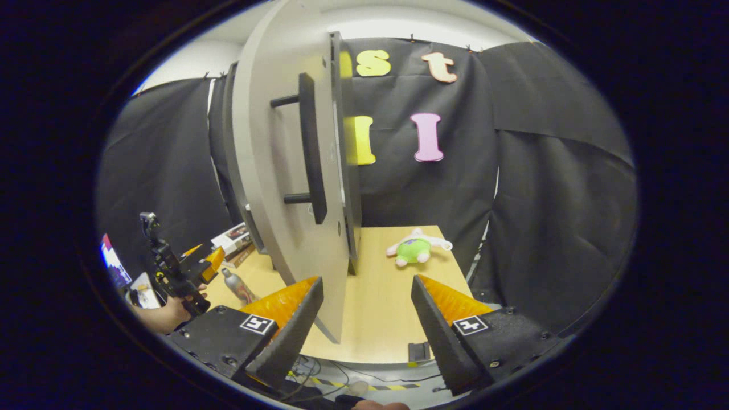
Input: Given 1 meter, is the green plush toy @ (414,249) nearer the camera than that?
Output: Yes
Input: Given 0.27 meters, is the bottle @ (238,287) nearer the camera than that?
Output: No
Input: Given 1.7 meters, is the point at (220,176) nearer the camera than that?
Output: Yes
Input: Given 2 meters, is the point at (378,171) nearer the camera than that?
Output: Yes
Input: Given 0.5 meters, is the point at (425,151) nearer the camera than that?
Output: No
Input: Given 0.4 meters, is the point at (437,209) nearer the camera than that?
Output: No
